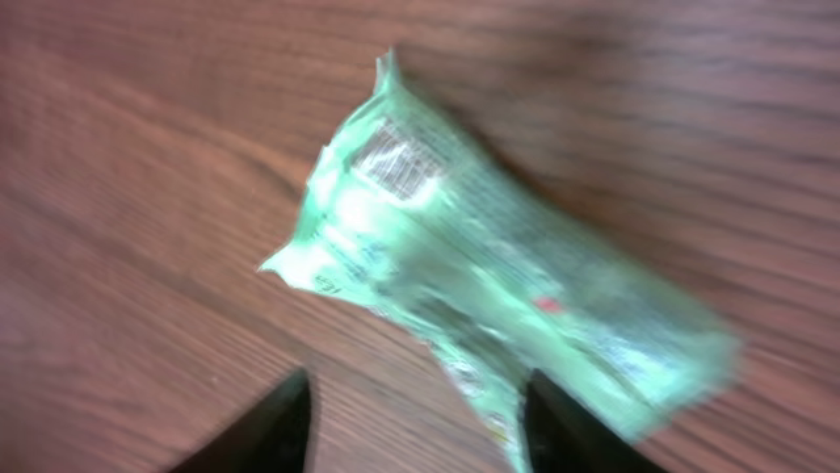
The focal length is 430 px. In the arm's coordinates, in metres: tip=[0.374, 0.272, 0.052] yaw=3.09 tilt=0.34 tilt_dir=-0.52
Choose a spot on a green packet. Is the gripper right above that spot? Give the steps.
Green packet: at (427, 242)
Going straight down, the gripper lands at: (453, 318)
Error right in the image ≈ -0.008 m
Error up in the image ≈ 0.024 m
Image right, in the arm's axes = (cos(yaw), sin(yaw)) = (cos(3.09), sin(3.09)) = (-0.999, 0.052)
Image up, in the arm's axes = (-sin(yaw), cos(yaw)) = (-0.052, -0.999)
Move = error right · image right + error up · image up = -0.008 · (-0.999, 0.052) + 0.024 · (-0.052, -0.999) = (0.007, -0.024) m
Goal = tip + move = (0.374, 0.272) + (0.007, -0.024) = (0.381, 0.248) m
Length of the move = √(0.007² + (-0.024)²) = 0.025 m
Lined up (within 0.02 m)? 0.025 ≥ 0.02, so no
